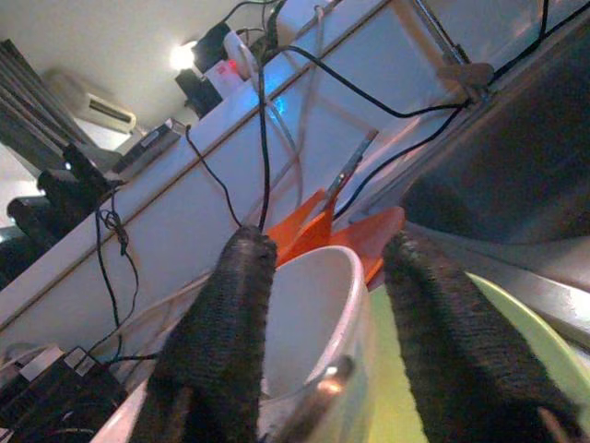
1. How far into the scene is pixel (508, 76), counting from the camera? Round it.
54 cm
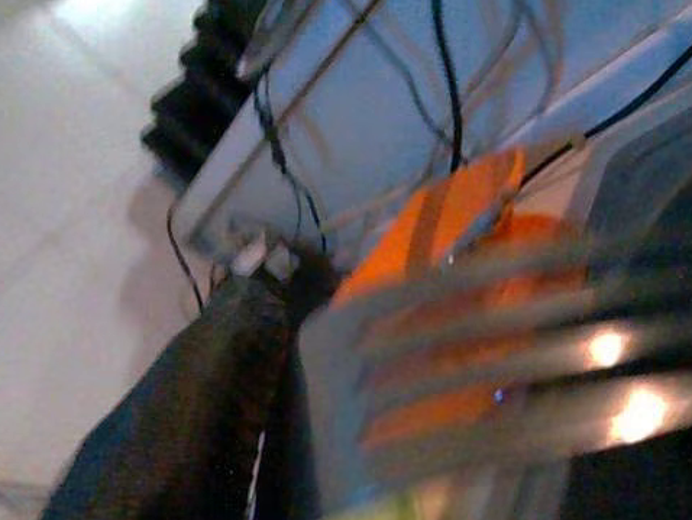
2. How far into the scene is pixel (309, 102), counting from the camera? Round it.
57 cm
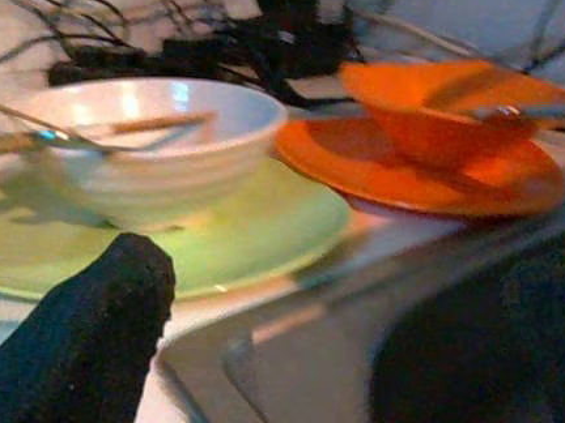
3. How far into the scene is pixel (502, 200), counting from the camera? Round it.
35 cm
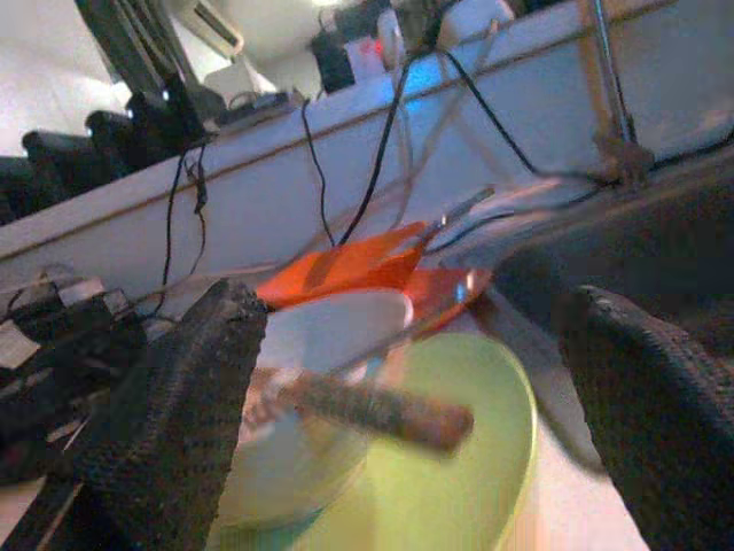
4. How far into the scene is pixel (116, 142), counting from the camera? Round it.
65 cm
